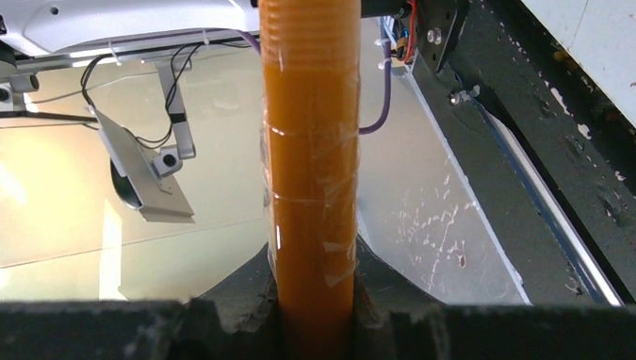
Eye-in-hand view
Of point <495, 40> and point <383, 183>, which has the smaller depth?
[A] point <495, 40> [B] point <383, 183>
A
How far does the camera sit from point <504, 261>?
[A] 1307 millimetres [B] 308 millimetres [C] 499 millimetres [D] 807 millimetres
B
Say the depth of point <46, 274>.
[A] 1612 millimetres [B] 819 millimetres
A
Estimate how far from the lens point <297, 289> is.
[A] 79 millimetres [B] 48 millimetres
A
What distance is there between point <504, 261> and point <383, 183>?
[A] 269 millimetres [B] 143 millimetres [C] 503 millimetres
A
